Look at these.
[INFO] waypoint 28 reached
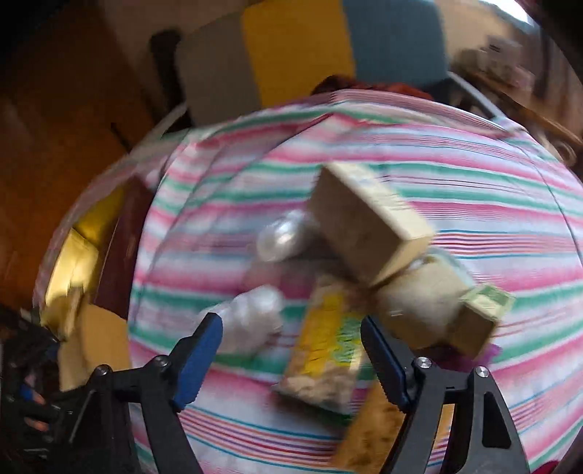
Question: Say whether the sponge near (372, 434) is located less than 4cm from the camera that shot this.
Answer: Nope.

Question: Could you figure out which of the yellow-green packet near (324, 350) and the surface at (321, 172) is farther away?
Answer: surface at (321, 172)

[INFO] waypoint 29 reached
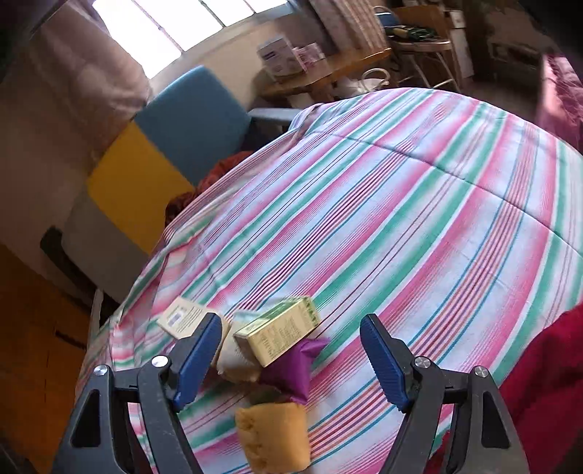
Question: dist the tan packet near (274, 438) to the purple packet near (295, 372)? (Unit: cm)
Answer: 6.2

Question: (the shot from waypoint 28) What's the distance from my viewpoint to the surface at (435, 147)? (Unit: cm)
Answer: 25.1

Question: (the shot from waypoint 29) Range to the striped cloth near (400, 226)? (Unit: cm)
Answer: 22.2

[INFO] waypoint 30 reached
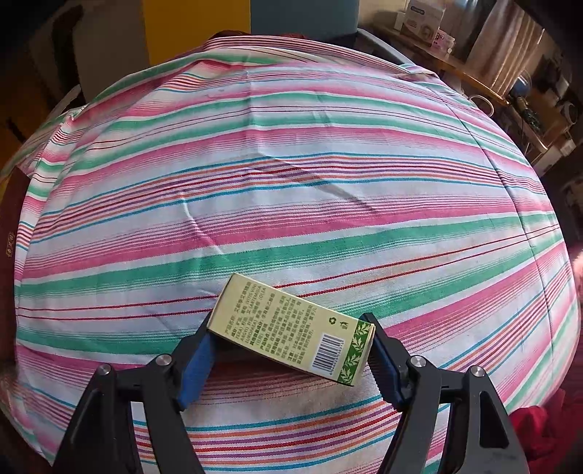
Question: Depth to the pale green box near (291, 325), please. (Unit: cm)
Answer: 9.4

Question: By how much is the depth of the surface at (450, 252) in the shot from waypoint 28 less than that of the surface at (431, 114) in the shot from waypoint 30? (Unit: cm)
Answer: 5.3

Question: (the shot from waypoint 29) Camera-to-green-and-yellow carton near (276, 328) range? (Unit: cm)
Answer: 17.5

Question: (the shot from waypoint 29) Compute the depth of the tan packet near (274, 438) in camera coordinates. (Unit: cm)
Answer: 13.6

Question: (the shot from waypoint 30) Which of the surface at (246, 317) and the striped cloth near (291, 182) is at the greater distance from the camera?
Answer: striped cloth near (291, 182)

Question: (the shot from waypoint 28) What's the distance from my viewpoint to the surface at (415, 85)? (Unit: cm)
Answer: 54.0

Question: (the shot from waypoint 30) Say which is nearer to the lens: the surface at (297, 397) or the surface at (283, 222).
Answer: surface at (297, 397)

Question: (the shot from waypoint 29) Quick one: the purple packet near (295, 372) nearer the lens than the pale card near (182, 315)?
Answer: Yep.

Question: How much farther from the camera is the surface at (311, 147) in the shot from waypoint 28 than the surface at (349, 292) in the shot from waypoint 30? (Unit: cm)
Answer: 15.7

